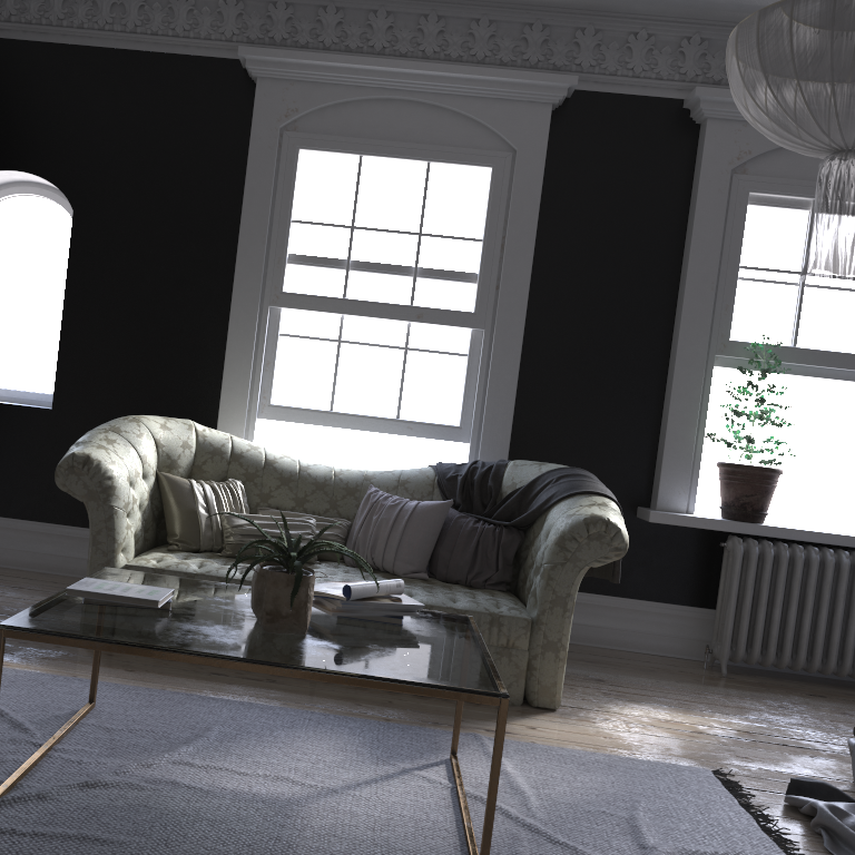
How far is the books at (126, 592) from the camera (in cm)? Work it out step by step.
Endpoints: (68, 586), (171, 600)
True size ≈ 34.0 cm
Apparent size = sqrt((171 - 68)^2 + (600 - 586)^2) = 104 px
Focal length ≈ 990 px
Depth = focal length * true size / apparent size = 990 * 34.0 / 104 = 323.7 cm
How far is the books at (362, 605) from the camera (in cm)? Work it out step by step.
Endpoints: (314, 605), (422, 604)
True size ≈ 38.5 cm
Apparent size = sqrt((422 - 314)^2 + (605 - 604)^2) = 108 px
Depth = focal length * true size / apparent size = 990 * 38.5 / 108 = 352.9 cm
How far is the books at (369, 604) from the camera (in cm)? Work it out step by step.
Endpoints: (315, 603), (422, 603)
True size ≈ 37.9 cm
Apparent size = 422 - 315 = 107 px
Depth = focal length * true size / apparent size = 990 * 37.9 / 107 = 350.7 cm
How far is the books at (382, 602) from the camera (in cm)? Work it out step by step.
Endpoints: (338, 599), (424, 604)
True size ≈ 30.5 cm
Apparent size = sqrt((424 - 338)^2 + (604 - 599)^2) = 86 px
Depth = focal length * true size / apparent size = 990 * 30.5 / 86 = 351.1 cm
